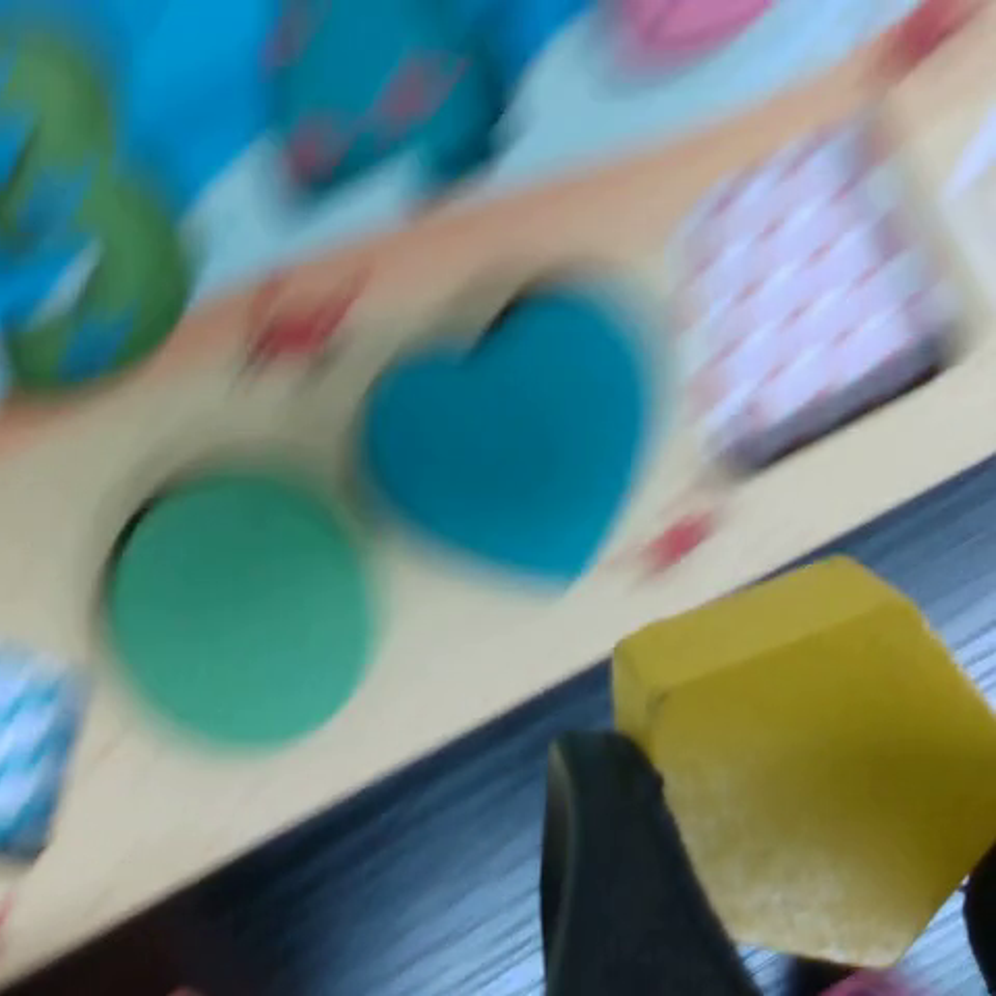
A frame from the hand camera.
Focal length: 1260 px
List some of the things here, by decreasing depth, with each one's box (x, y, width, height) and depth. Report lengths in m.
1. red patterned block: [681, 122, 276, 347], 0.164 m
2. blue heart block: [361, 288, 291, 293], 0.155 m
3. green circle block: [104, 471, 272, 274], 0.155 m

